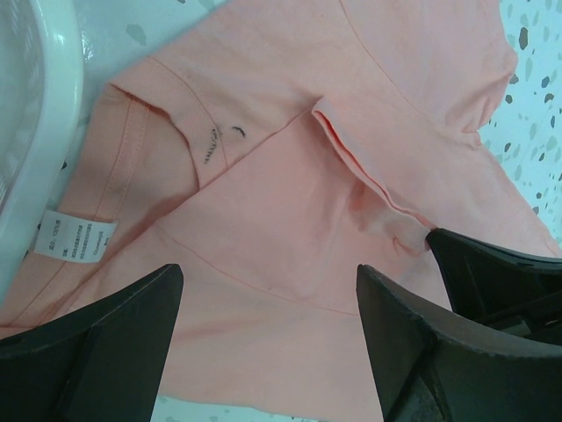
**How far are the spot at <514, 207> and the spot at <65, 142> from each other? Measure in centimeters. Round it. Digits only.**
47

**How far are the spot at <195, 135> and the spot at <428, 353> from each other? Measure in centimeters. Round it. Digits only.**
18

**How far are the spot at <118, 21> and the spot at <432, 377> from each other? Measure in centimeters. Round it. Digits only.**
21

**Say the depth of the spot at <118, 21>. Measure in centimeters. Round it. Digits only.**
18

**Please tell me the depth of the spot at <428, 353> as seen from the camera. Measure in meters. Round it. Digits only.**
0.08

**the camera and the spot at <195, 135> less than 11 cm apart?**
no

